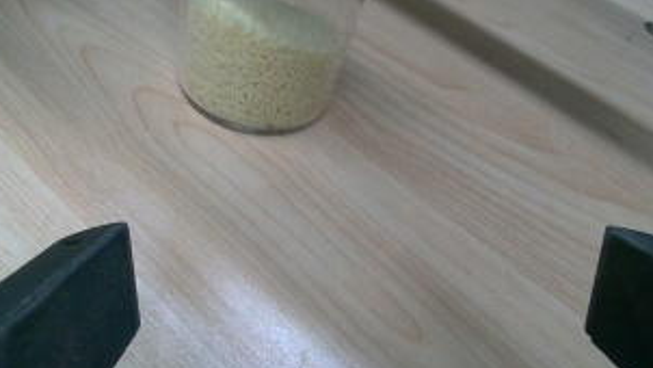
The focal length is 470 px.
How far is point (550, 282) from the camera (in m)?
0.15
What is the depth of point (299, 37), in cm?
14.0
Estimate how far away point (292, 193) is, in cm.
15.1
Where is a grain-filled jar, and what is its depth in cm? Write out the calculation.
Location: (260, 57)
Edges: (180, 40), (349, 40)
Size in the image = 349 - 180 = 169 px
Actual size ≈ 5.5 cm
Distance from the camera = focal length · actual size / size in the image = 470 · 5.5 / 169 = 15.3 cm
